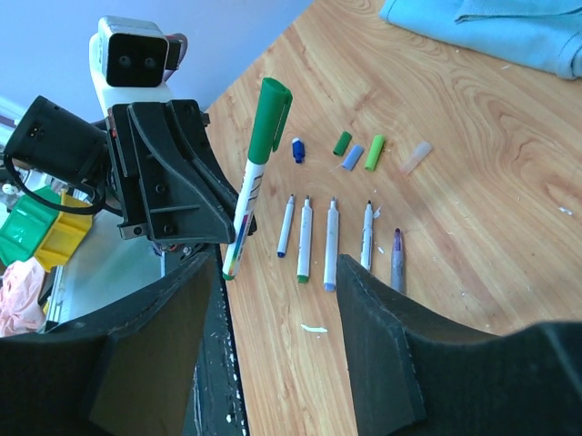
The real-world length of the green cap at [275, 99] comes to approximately 4 centimetres.
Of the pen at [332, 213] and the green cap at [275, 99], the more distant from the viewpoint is the pen.
